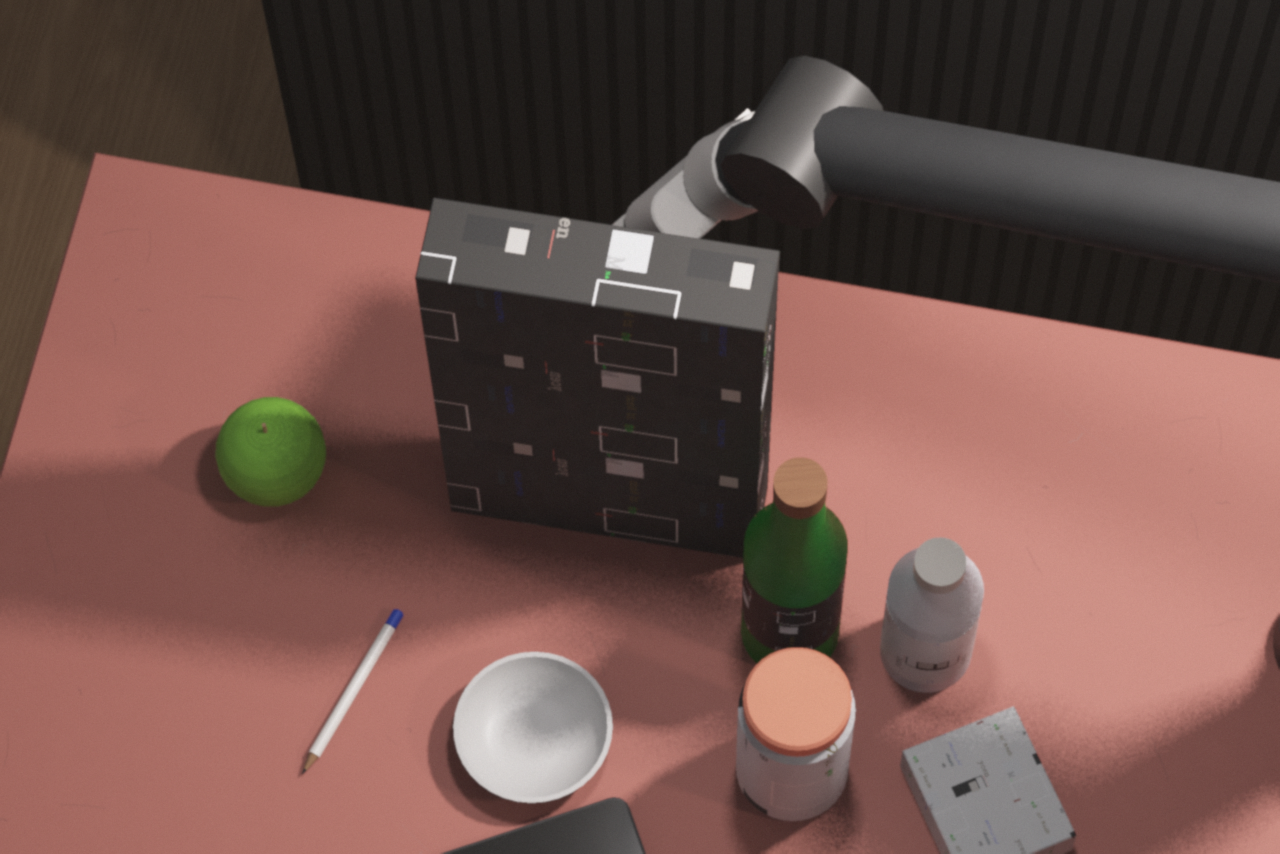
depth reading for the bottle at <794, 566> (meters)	2.09
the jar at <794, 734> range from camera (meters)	2.08
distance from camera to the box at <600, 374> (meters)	2.05
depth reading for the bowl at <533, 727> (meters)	2.22
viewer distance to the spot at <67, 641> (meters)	2.25
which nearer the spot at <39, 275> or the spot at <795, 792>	spot at <795, 792>
